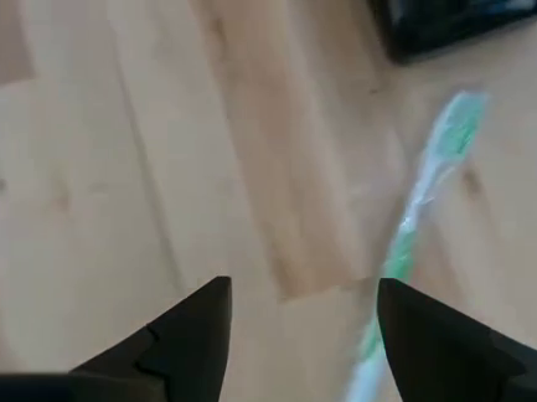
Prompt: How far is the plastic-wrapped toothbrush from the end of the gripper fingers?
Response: 11.8 centimeters

